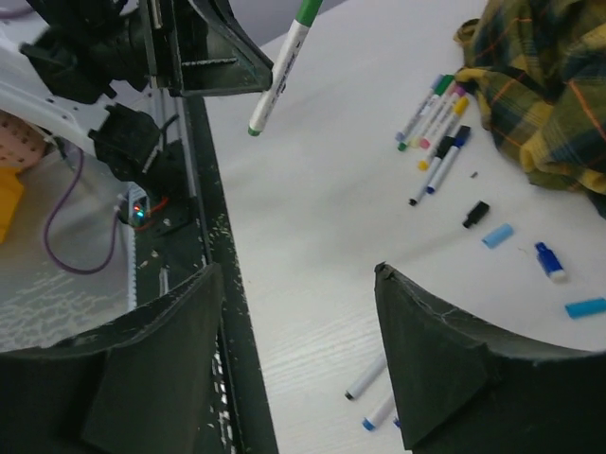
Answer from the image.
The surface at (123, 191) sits 65.9cm from the camera.
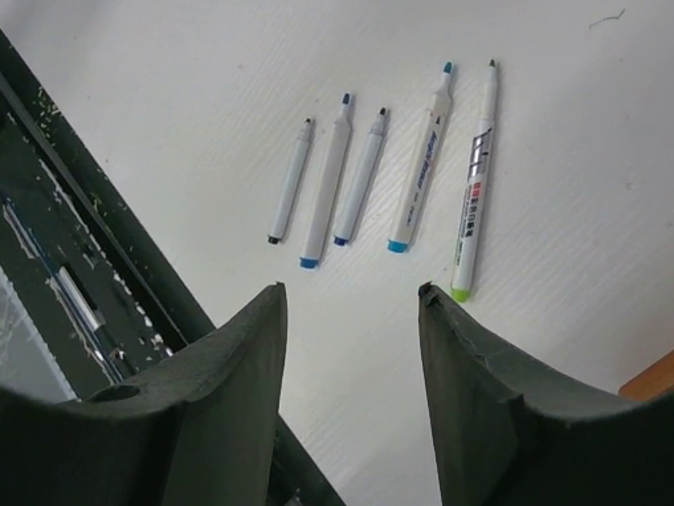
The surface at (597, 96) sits 25.0cm from the camera.
